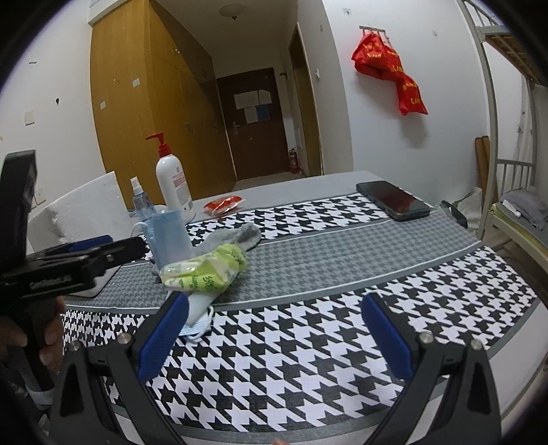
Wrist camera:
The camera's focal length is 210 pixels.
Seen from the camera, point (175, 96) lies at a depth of 4.8 ft.
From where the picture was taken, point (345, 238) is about 0.9 ft away.
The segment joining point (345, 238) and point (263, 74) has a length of 13.0 ft.
